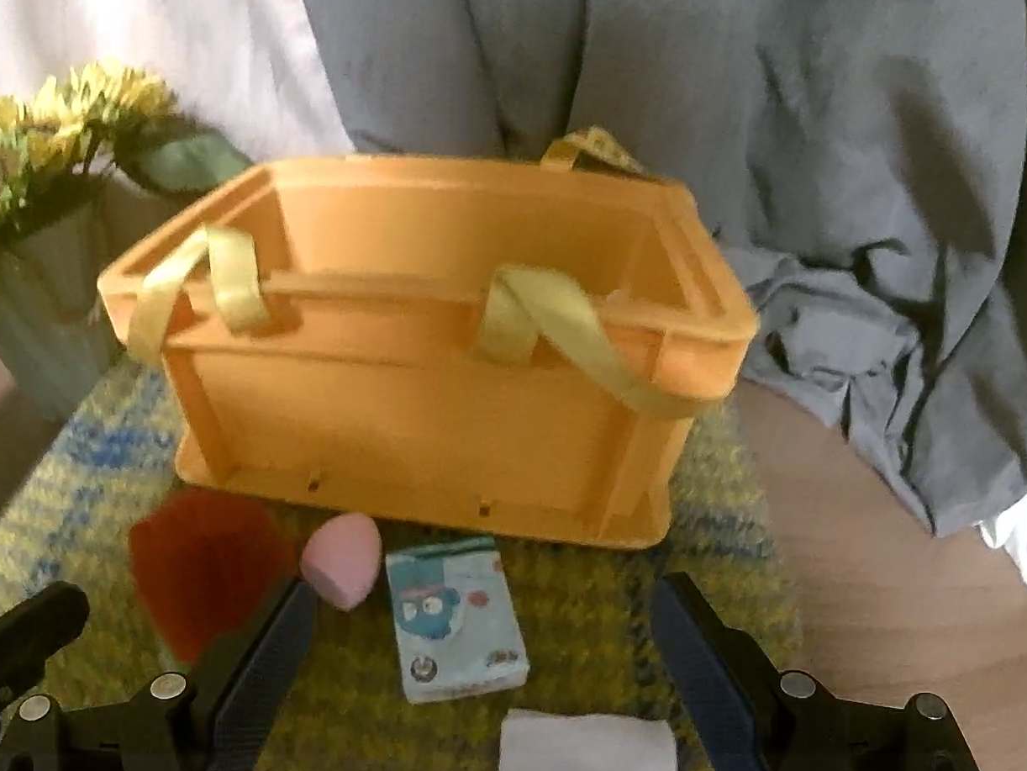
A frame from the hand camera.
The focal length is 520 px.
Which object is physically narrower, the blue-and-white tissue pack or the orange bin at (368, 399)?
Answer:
the blue-and-white tissue pack
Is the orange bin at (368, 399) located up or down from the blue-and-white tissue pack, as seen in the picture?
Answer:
up
